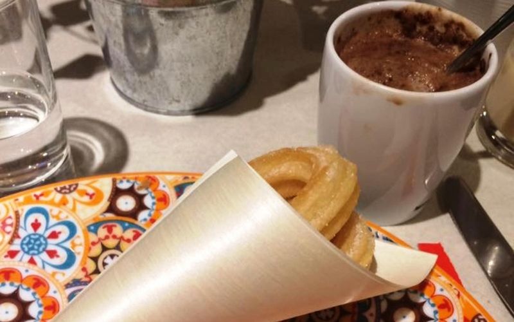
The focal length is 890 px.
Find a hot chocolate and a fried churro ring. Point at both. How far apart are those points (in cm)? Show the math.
Hot chocolate: at (408, 51), depth: about 43.9 cm
Fried churro ring: at (321, 194), depth: about 35.9 cm
Gap in the image plane: about 8.3 cm
Depth gap = 43.9 - 35.9 = 8.0 cm
Distance = sqrt(gap in the image plane^2 + depth gap^2) = sqrt(8.3^2 + 8.0^2) = 11.5 cm
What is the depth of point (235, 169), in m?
0.342
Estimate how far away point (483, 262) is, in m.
0.431
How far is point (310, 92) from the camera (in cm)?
54.5
